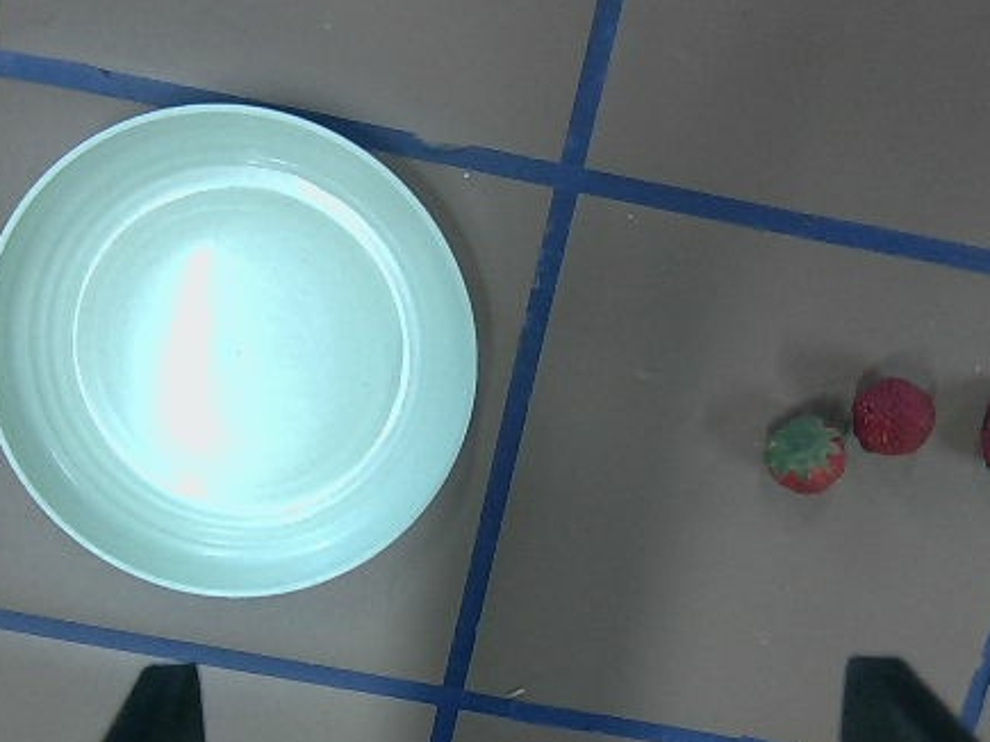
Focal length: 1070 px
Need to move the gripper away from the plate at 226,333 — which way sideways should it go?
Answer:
Right
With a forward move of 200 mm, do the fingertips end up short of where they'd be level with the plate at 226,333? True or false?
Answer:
True
